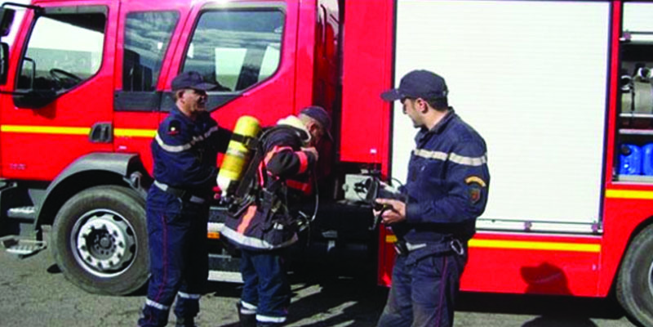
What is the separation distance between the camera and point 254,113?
5188 millimetres

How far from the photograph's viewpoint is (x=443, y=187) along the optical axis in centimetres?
317

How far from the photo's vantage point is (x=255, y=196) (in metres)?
4.03

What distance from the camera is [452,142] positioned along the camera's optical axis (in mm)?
3133

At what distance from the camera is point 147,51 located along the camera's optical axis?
540 centimetres

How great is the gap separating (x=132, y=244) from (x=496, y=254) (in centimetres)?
272

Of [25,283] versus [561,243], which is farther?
[25,283]

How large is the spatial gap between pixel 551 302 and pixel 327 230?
205cm

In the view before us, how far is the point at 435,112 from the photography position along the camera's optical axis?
3.22m

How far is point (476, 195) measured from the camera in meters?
3.07

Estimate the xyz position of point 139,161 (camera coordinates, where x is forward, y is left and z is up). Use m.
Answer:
(5.38, 1.45, 0.02)

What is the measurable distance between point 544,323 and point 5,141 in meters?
4.46

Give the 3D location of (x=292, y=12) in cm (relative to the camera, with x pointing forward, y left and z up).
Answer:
(511, 25, 111)

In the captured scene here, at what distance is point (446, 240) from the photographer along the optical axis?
3244 mm

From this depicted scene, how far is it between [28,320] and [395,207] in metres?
3.08

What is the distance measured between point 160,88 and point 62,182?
1.06m

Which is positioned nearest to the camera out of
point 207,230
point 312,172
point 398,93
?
point 398,93

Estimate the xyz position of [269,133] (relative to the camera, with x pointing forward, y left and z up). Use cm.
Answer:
(405, 33, 17)

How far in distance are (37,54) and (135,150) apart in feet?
3.75

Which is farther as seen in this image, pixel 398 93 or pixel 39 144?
pixel 39 144

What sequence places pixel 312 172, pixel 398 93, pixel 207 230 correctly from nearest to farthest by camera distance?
1. pixel 398 93
2. pixel 312 172
3. pixel 207 230

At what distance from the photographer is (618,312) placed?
17.9 ft

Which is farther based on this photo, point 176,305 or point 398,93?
point 176,305
